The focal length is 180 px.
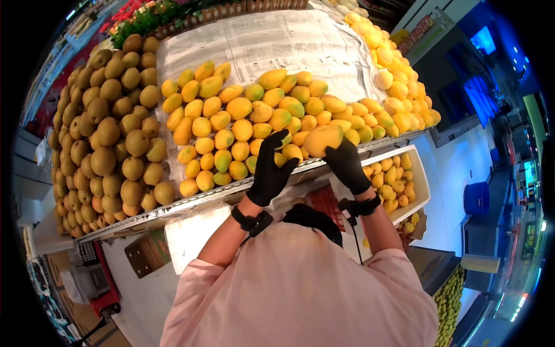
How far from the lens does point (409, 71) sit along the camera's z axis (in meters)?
0.665

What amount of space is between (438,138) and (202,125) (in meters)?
2.869

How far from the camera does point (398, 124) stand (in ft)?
2.238

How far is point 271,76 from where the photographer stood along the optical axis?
531mm

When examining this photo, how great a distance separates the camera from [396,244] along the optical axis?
354 millimetres

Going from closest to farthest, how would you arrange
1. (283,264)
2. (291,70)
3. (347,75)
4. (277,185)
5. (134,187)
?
(283,264) < (277,185) < (134,187) < (291,70) < (347,75)

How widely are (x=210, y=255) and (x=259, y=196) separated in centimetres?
18.1

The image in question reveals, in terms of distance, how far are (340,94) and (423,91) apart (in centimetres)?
58.8

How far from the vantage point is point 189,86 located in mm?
463

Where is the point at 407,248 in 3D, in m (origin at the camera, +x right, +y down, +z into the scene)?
(1.110, 0.606, 1.255)

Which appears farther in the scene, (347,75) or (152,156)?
(347,75)

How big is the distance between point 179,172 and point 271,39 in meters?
0.649

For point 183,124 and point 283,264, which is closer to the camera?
point 283,264

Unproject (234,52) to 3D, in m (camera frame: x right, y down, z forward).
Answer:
(-0.194, -0.497, 0.536)

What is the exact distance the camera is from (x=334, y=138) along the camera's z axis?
1.156 ft

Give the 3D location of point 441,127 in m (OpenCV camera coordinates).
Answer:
(2.319, -0.796, 1.782)

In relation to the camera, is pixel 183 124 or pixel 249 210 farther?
pixel 183 124

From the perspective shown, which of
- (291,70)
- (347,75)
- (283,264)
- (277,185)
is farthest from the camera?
(347,75)

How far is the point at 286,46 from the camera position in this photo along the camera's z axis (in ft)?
1.913

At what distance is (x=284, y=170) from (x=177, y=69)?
601 mm

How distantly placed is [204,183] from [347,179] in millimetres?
410

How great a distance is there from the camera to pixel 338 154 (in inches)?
15.47

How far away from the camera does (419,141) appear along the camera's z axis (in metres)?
1.715
